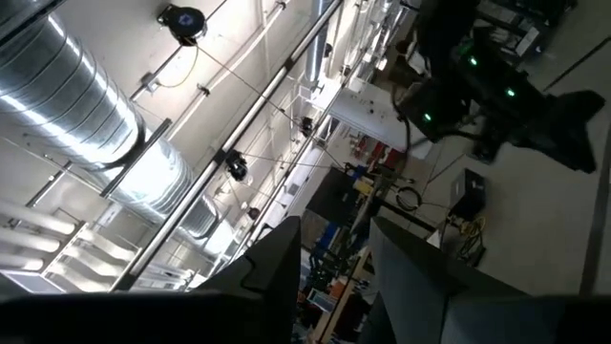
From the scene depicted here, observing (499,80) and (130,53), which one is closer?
(499,80)

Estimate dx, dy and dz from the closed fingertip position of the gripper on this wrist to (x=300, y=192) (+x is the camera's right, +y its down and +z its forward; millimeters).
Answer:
(-142, 269, 4986)

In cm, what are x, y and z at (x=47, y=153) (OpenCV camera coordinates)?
(-181.7, -15.0, 212.7)

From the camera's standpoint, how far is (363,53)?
16.970 feet

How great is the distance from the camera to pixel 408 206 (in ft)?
11.40

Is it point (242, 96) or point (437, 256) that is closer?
point (437, 256)

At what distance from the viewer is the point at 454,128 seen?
0.41 meters

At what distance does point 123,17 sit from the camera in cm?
211.6

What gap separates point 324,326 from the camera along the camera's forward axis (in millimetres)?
2689

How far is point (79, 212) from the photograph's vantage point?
2627 mm

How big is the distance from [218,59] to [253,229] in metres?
2.61

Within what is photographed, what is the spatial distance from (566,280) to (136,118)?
274.7 cm

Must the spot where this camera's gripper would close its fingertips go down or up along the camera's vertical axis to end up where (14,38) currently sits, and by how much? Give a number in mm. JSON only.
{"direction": "up", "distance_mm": 548}

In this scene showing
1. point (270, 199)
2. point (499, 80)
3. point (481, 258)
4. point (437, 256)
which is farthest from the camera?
point (270, 199)

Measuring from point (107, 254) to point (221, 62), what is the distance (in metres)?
2.23

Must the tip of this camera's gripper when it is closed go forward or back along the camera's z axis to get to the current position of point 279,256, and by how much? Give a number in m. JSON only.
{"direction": "back", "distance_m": 0.036}

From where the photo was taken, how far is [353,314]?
3374 mm

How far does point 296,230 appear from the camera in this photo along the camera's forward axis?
92mm

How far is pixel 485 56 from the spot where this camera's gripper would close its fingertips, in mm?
370

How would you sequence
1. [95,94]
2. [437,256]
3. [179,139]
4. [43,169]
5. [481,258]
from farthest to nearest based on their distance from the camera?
[179,139]
[481,258]
[43,169]
[95,94]
[437,256]

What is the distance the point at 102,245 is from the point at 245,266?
3.34 metres

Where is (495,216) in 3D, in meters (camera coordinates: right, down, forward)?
(1.621, 0.360, 2.663)

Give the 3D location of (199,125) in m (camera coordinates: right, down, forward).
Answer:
(-1.239, -0.559, 3.502)

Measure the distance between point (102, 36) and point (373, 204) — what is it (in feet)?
9.02

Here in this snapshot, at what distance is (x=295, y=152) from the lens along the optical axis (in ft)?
17.51

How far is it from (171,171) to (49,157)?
2.646ft
